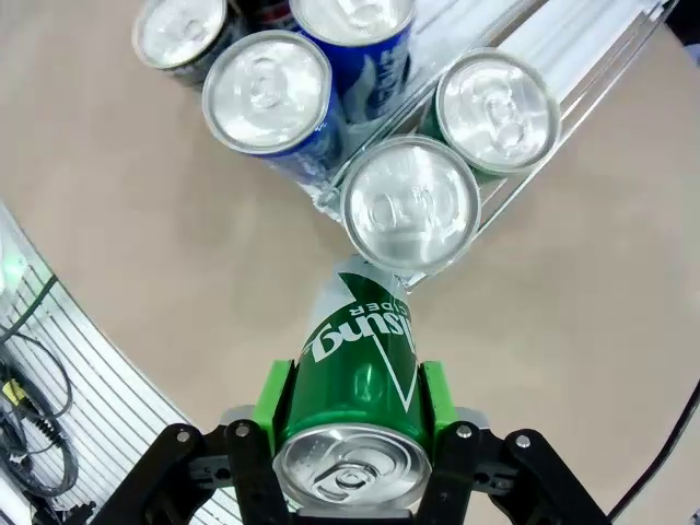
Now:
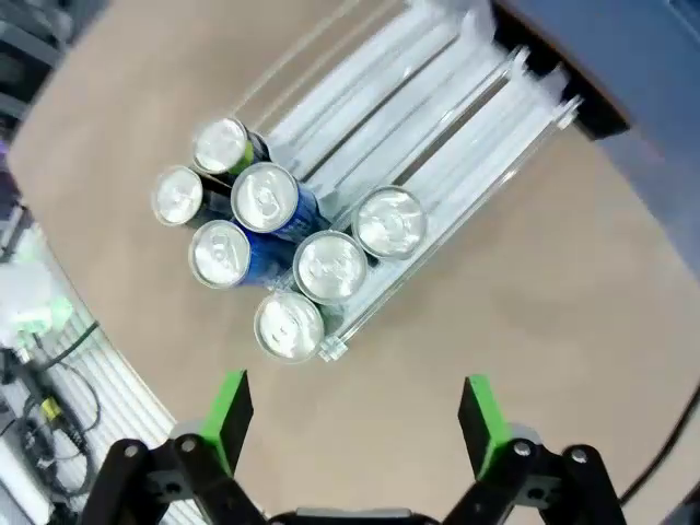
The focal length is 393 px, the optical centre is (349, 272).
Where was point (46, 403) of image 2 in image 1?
[7, 386]
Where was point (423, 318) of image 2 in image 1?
[528, 230]
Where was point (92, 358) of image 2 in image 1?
[54, 323]
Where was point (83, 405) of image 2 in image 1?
[50, 384]
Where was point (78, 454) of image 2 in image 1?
[51, 445]
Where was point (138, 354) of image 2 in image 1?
[109, 311]
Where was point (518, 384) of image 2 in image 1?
[631, 316]
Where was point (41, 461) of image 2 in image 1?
[12, 456]
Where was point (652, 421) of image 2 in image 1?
out of view
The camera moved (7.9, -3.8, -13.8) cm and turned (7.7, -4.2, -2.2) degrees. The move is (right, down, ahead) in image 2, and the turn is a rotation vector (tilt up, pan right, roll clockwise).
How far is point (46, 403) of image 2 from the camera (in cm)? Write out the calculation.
Same point in image 1: (7, 386)
Lens distortion: too large to triangulate
Estimated depth ≈ 58.9 cm
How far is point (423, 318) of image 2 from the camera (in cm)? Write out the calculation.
Same point in image 1: (528, 230)
Lens distortion: too large to triangulate
Estimated depth ≈ 40.7 cm
